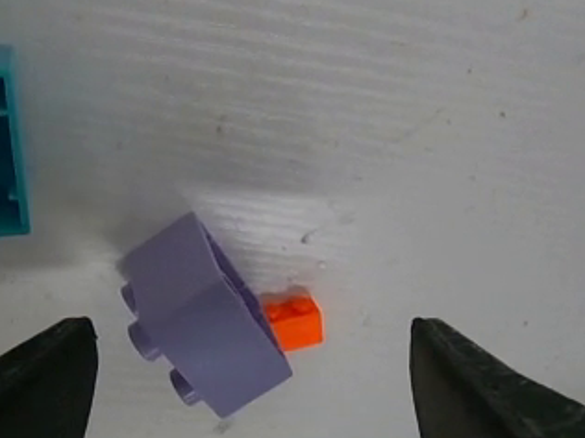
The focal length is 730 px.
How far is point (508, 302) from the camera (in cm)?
20.9
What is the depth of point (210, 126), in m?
0.16
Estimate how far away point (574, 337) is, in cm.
22.3
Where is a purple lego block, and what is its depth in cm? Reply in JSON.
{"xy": [199, 316], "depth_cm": 14.6}
